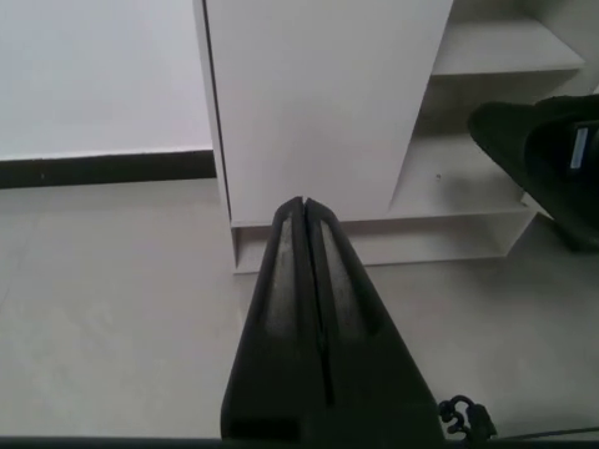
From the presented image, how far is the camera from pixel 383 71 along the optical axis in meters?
0.35

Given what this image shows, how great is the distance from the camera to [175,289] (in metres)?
0.53

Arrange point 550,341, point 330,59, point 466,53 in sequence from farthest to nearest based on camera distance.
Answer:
point 550,341 > point 466,53 > point 330,59

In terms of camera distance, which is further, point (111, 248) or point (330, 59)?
point (111, 248)

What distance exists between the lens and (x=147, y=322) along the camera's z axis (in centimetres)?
49.8

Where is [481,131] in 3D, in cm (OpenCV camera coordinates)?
(13.7, -7.0, 31.9)

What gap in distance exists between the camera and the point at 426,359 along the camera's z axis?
1.651 feet

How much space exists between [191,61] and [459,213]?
386mm

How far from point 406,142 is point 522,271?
31.8cm

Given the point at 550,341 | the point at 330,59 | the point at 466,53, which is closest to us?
the point at 330,59

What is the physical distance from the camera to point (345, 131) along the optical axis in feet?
1.28

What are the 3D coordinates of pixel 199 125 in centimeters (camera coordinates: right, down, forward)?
(-14.7, -14.3, 58.1)

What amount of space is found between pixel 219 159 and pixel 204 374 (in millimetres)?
253

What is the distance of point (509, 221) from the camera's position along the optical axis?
22.62 inches

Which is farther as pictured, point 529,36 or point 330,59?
point 529,36

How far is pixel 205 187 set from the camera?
2.070ft

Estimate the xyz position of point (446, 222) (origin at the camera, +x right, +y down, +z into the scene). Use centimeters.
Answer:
(21.3, -0.2, 61.1)

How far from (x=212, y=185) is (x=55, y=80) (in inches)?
10.08

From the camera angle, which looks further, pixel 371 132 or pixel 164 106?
pixel 164 106

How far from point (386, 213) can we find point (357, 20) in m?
0.24

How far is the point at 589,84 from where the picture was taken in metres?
0.41

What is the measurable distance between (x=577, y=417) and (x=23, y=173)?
79.7 cm

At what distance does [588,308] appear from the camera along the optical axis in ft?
1.87
